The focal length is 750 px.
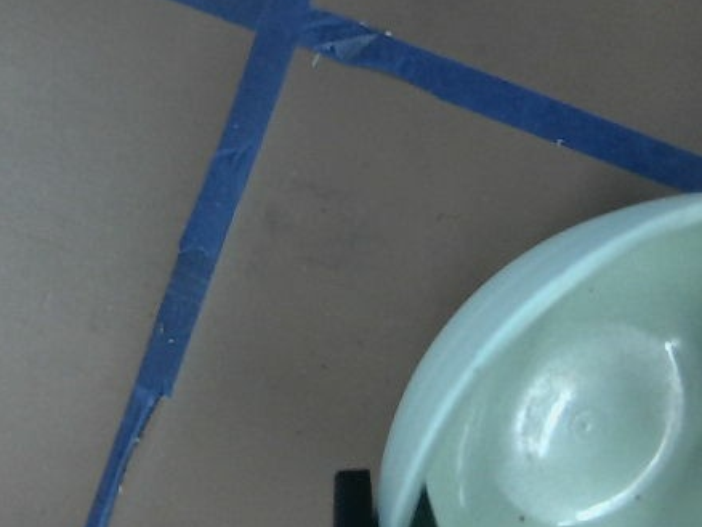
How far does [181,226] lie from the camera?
0.190m

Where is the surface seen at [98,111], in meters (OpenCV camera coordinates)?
(-0.063, -0.038, 0.183)

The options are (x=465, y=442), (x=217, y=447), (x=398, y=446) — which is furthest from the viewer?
(x=217, y=447)

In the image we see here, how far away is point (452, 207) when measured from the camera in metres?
0.194

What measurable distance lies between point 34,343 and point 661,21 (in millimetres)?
180

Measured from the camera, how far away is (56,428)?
19.8 cm

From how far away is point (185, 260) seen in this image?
19.2cm

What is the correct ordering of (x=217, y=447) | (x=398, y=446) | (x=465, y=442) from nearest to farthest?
1. (x=398, y=446)
2. (x=465, y=442)
3. (x=217, y=447)

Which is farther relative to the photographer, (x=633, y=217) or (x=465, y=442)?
(x=465, y=442)

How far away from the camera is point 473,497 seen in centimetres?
18.3

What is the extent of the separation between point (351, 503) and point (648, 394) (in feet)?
0.278

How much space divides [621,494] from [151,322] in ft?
0.419

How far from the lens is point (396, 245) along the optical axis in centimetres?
19.5

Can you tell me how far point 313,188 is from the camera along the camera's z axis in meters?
0.190

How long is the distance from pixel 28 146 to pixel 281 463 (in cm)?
10.7

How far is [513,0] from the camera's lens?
185 millimetres

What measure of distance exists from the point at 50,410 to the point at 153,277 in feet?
0.152

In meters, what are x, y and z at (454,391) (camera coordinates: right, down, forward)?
(0.021, 0.027, 0.156)

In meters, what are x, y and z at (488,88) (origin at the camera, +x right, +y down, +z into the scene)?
(0.034, -0.044, 0.188)

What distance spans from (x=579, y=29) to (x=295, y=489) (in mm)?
142

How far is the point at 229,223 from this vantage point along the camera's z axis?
19.1 cm

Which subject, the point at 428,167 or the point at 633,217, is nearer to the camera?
the point at 633,217

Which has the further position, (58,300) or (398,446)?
(58,300)
